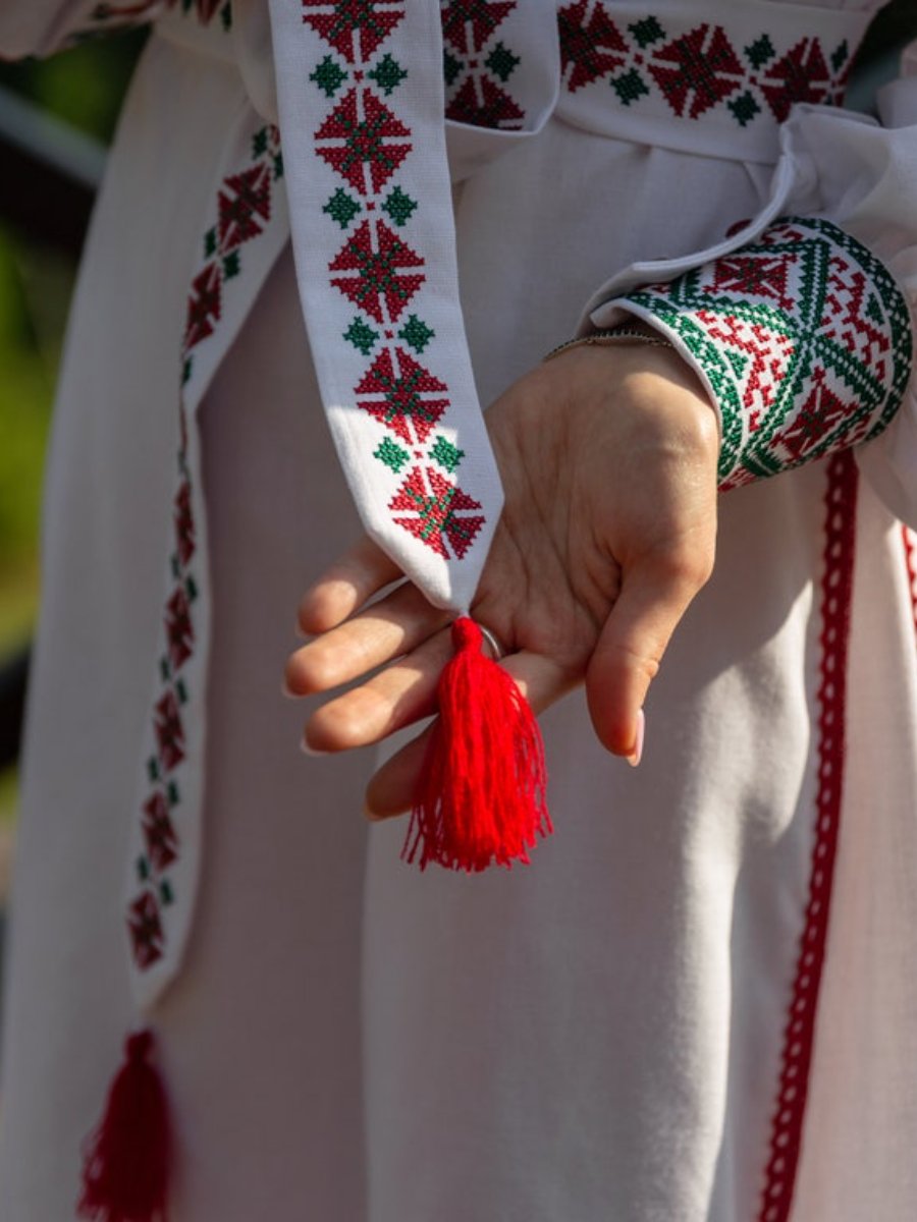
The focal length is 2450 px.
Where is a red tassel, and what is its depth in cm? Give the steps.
Location: (479, 768)
Edge pixels: (475, 870), (477, 625)
Apparent size = √((477 − 475)² + (870 − 625)²) = 245 px
True size ≈ 7.8 cm
Distance from the camera = focal length × true size / apparent size = 2450 × 7.8 / 245 = 78.0 cm
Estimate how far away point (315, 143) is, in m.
0.843
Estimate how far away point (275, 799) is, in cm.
98.1
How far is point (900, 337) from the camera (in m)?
0.871
